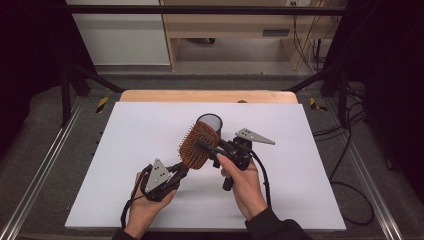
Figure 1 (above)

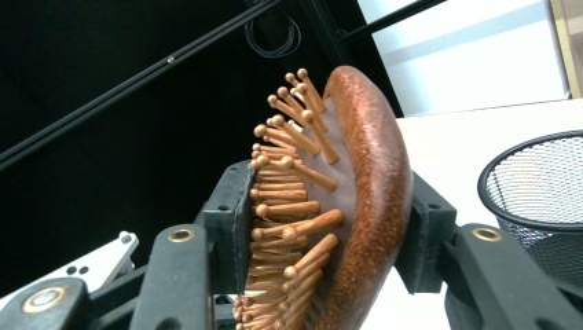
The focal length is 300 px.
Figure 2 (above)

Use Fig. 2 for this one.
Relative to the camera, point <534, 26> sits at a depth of 1104mm.
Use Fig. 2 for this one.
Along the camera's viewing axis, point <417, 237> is 77mm out.
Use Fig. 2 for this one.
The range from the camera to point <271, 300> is 87mm.
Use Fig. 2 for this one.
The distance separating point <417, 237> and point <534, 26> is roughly 1448mm.
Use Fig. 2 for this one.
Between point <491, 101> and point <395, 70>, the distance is 480mm.
